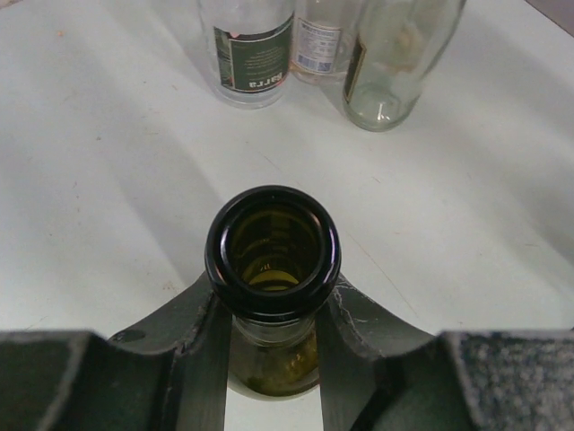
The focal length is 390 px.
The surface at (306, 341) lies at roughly 14 cm from the camera.
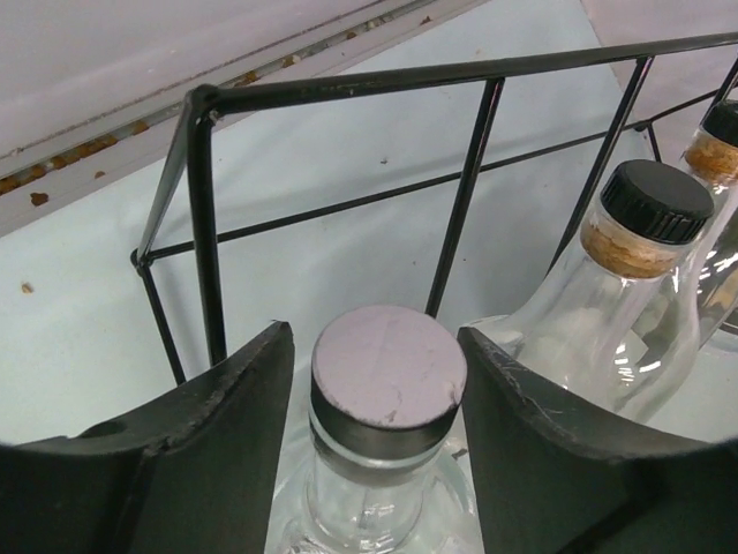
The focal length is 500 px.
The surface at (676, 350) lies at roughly 26 cm from the camera.
